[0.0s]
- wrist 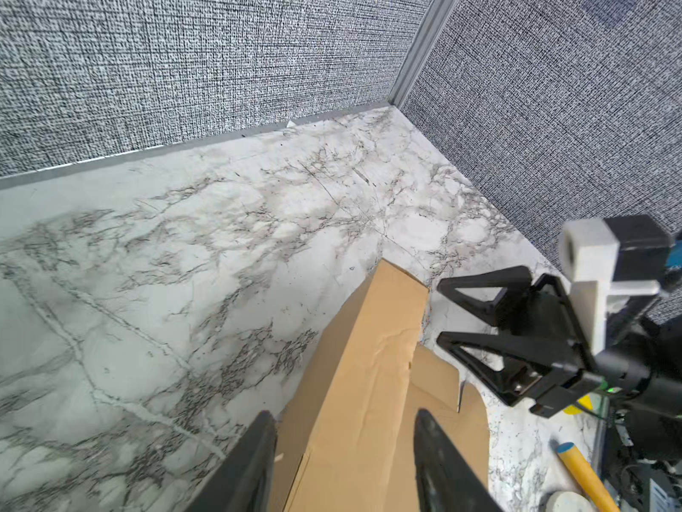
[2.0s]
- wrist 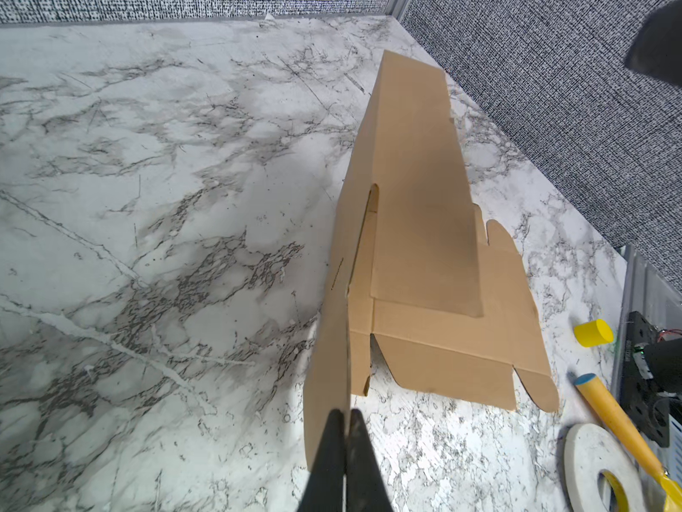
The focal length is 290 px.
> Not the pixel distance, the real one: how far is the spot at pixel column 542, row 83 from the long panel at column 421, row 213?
Around 0.675 m, point to point.
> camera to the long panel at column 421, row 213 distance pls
Looks like 0.131 m.
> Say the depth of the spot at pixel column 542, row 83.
Around 0.595 m.
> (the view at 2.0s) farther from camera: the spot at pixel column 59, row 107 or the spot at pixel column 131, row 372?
The spot at pixel column 59, row 107.
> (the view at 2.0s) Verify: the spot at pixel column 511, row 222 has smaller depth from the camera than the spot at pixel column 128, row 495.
no
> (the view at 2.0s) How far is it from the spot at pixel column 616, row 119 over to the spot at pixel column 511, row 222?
That's roughly 0.325 m.
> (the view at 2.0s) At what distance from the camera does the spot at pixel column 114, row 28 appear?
It's roughly 0.326 m from the lens.
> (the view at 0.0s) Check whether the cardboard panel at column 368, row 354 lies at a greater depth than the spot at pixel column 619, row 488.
no
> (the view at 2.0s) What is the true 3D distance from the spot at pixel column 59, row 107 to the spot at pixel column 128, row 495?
Straight line: 0.298 m.
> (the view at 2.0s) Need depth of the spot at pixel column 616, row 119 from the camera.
Depth: 0.551 m.
